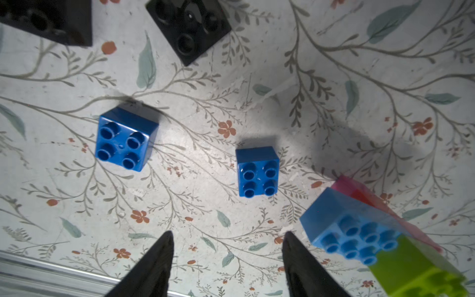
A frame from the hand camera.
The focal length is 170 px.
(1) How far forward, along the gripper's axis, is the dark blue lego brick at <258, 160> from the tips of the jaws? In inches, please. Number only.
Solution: 1.7
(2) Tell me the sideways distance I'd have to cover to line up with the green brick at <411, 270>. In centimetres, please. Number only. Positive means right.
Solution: 10.4
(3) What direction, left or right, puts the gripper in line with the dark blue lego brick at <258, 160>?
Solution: right
